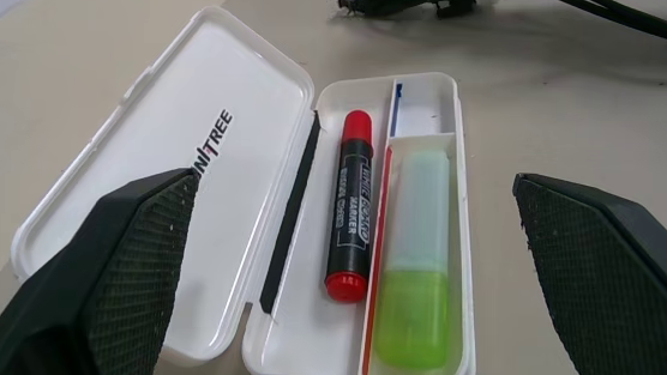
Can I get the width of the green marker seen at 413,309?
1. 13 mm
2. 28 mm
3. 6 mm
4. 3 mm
2.
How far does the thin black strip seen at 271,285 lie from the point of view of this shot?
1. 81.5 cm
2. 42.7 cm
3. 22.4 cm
3.
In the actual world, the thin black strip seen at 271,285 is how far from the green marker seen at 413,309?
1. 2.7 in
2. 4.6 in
1.
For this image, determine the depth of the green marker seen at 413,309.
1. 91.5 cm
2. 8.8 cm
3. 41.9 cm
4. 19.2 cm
4.
